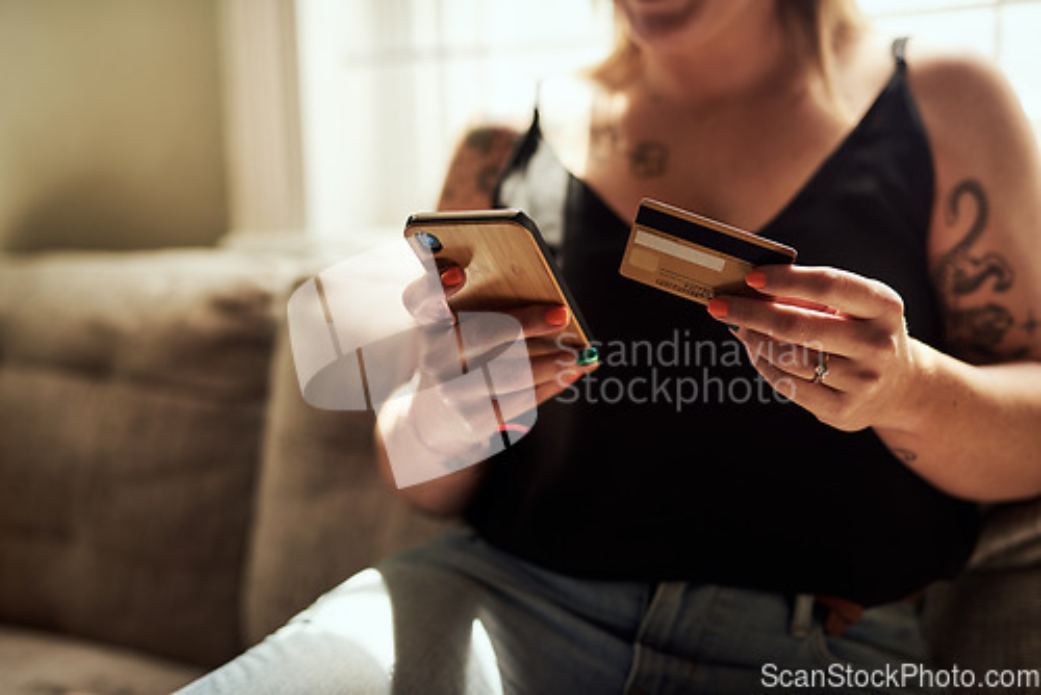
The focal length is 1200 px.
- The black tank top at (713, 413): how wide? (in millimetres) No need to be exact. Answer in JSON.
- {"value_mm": 377}
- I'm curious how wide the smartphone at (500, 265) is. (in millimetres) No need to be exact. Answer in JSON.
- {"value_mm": 61}
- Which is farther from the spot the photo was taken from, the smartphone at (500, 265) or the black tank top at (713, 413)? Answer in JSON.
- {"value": "black tank top"}
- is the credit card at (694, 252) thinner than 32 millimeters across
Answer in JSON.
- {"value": false}
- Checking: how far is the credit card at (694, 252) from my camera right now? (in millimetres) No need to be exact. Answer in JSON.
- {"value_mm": 636}
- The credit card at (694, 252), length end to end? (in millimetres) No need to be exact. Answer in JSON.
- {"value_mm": 89}
